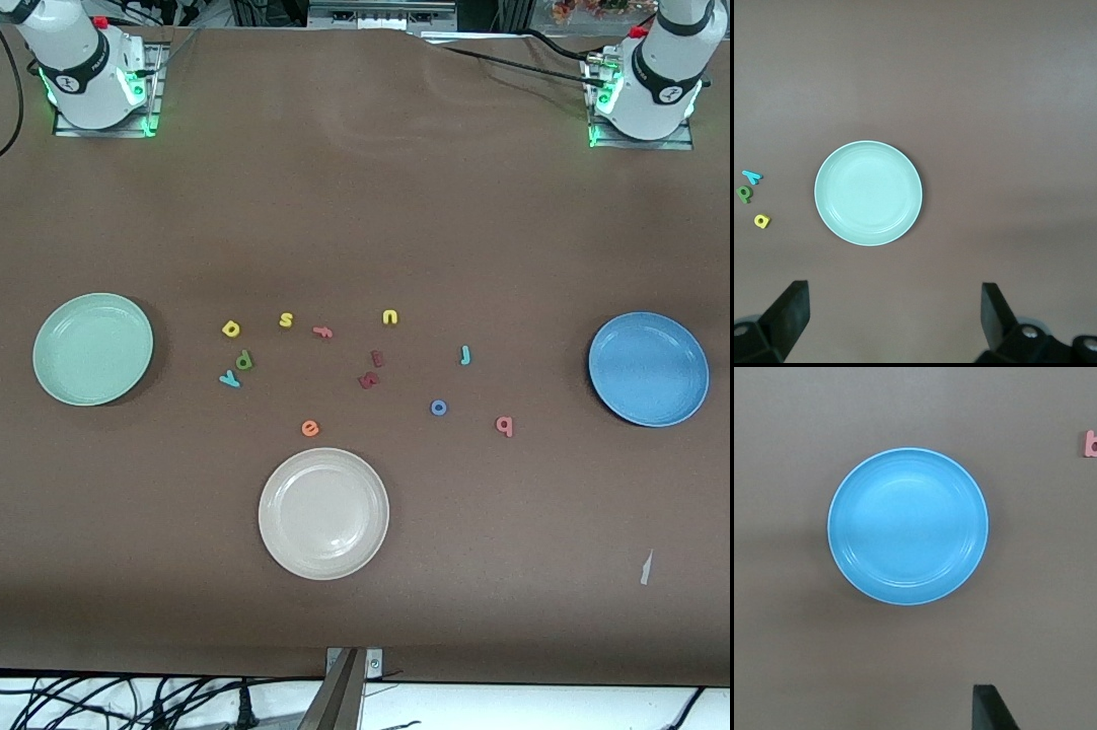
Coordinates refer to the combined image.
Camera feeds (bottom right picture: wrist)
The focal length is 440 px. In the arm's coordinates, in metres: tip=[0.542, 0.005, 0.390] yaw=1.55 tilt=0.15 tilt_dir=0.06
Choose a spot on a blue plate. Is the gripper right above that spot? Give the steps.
Blue plate: pixel (909, 526)
Where the gripper would land: (860, 507)
Gap right in the image ≈ 0.061 m
Gap up in the image ≈ -0.026 m
Image right, in the arm's axes = (cos(yaw), sin(yaw)) = (cos(1.55), sin(1.55)) = (0.021, 1.000)
Image up, in the arm's axes = (-sin(yaw), cos(yaw)) = (-1.000, 0.021)
Move = gap right * image right + gap up * image up = 0.061 * (0.021, 1.000) + (-0.026) * (-1.000, 0.021) = (0.027, 0.060) m
New position = tip + move = (0.542, 0.005) + (0.027, 0.060) = (0.569, 0.065) m
Distance to move = sqrt(0.027^2 + 0.060^2) = 0.066 m
Lined up (within 0.02 m)? 0.066 >= 0.02, so no
